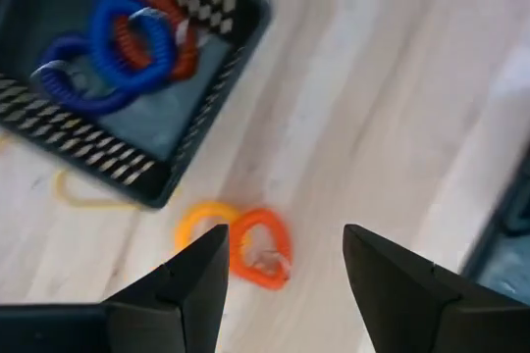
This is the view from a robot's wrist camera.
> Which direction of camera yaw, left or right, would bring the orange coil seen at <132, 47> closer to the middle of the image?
left
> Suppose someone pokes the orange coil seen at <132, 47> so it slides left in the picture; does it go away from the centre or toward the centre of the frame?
away from the centre
